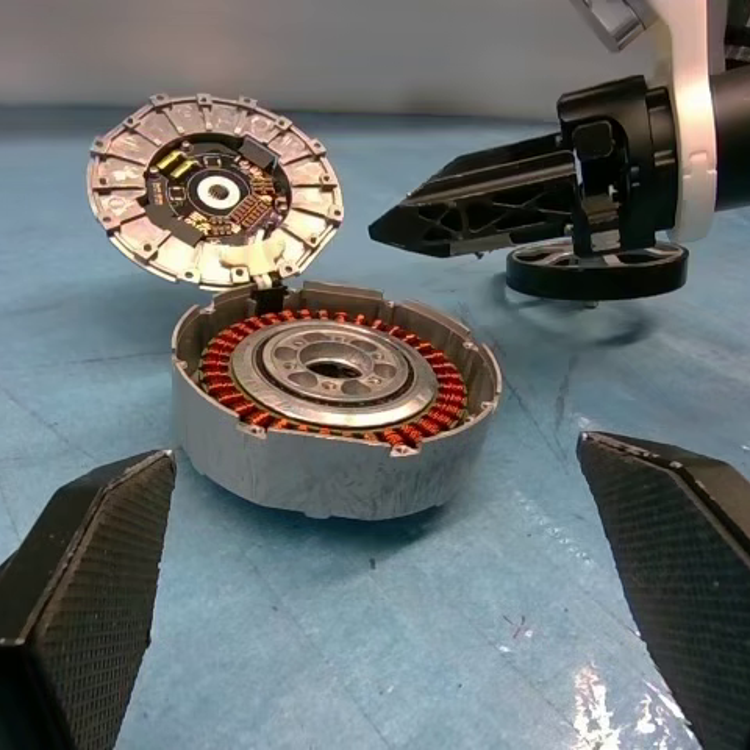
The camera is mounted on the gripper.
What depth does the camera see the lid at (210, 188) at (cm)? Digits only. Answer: 22.4
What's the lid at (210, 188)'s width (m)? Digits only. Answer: 0.089
